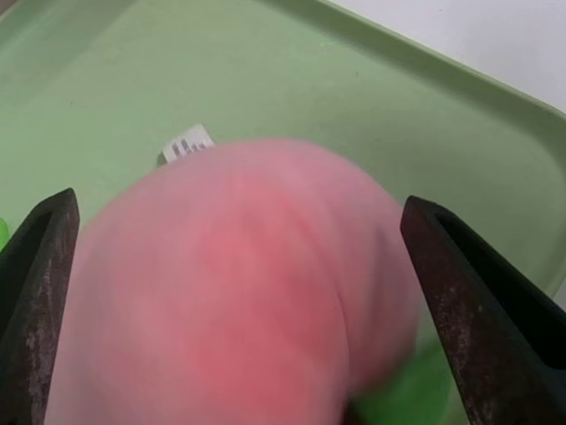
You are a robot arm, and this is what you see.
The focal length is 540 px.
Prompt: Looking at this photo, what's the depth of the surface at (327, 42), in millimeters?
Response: Roughly 260 millimeters

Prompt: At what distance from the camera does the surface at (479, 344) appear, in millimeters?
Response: Roughly 96 millimeters

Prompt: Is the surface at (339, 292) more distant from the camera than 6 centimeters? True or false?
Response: True

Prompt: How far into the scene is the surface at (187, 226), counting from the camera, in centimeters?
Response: Roughly 13.6 centimeters

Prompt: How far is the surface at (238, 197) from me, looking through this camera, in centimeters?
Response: Roughly 14.0 centimeters

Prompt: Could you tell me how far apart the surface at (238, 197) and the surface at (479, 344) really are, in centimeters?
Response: Roughly 6.8 centimeters

